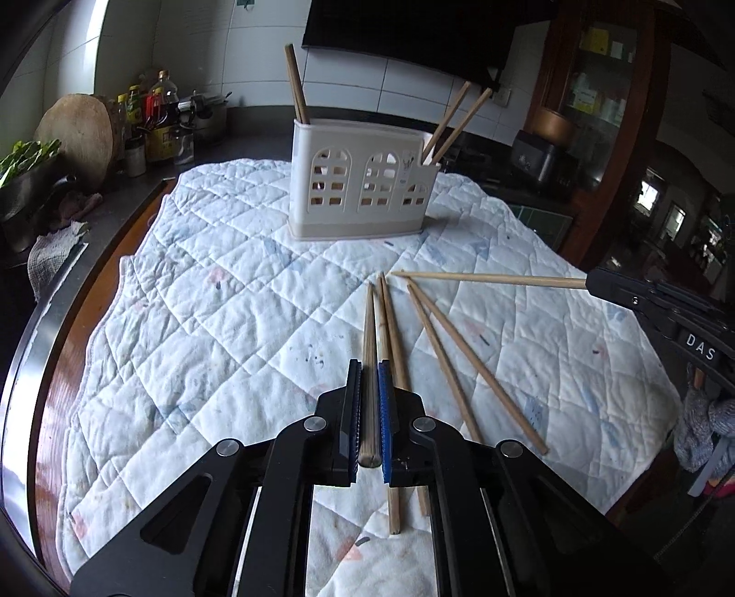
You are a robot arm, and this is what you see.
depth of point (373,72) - 89.5 cm
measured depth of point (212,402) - 17.1 cm
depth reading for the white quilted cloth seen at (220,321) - 22.7 cm
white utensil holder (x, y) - (362,188)
